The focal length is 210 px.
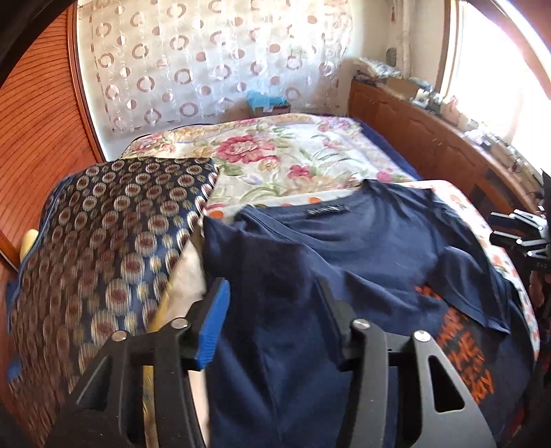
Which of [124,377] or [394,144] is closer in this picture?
[124,377]

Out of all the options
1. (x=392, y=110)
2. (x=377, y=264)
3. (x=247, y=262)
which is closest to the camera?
(x=247, y=262)

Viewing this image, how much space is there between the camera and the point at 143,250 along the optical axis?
112 millimetres

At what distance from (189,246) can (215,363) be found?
10.3cm

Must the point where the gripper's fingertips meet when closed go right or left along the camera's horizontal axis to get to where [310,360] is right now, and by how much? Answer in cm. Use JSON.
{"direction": "right", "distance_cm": 3.2}

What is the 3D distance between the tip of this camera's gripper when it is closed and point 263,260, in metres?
0.042

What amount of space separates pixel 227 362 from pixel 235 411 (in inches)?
1.63

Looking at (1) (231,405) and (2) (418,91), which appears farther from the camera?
(2) (418,91)

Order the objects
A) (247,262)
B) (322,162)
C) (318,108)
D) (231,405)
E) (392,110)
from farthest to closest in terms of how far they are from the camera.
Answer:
(318,108) → (392,110) → (322,162) → (247,262) → (231,405)

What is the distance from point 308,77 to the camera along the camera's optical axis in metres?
1.460

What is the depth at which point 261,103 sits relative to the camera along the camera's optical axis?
1.499m

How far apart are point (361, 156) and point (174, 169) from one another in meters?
0.915

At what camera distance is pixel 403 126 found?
1.220m

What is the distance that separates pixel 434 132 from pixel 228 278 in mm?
1555

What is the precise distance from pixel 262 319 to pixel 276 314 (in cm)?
1.2

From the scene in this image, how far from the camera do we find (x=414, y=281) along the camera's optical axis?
0.189m

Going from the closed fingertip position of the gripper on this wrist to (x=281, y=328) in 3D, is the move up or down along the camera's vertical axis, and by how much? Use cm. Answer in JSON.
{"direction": "down", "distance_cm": 4.0}

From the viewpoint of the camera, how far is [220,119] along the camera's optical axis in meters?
1.616

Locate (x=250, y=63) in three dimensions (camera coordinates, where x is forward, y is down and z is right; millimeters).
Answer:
(1313, -1365, -156)

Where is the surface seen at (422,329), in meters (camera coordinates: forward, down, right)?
(0.146, 0.091, 0.143)

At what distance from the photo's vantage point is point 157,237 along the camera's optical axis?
0.123 m

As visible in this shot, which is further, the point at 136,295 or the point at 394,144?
the point at 394,144

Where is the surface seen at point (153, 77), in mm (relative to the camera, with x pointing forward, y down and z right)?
(1149, -1217, -913)

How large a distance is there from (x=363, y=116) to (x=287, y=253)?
2.003m

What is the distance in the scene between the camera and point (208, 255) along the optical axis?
7.34 inches

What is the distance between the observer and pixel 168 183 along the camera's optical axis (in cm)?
16.3

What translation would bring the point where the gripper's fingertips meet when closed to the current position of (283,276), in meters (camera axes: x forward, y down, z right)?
(0.031, -0.001, 0.011)
